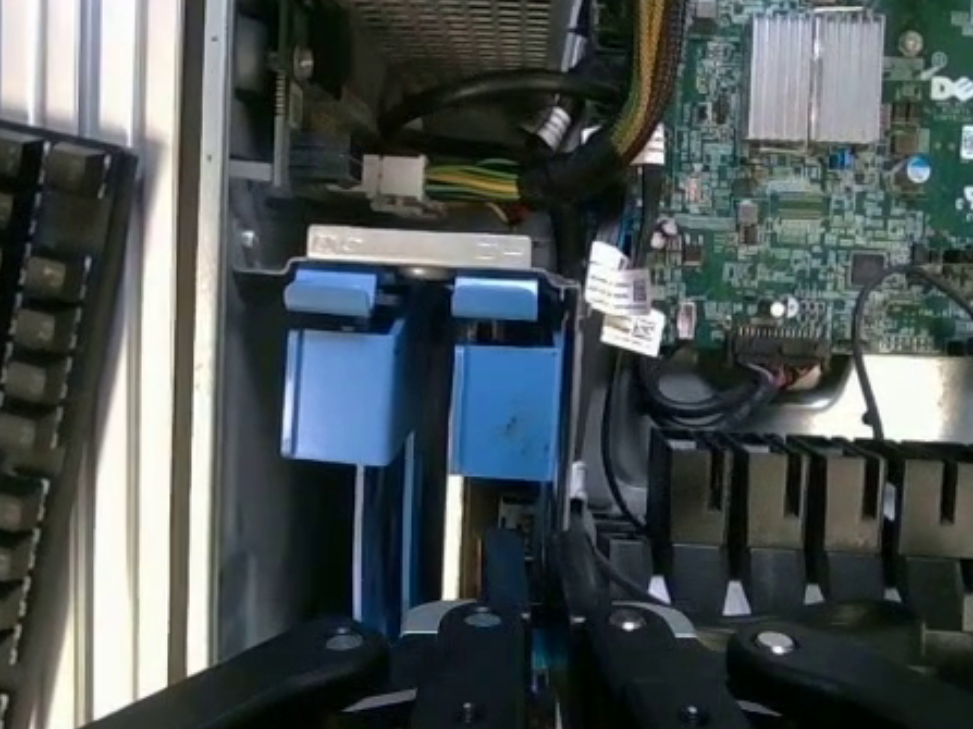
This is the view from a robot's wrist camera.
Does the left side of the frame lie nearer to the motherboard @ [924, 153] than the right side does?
no

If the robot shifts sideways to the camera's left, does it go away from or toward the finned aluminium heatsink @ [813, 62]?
away from

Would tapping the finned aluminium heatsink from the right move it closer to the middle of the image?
yes

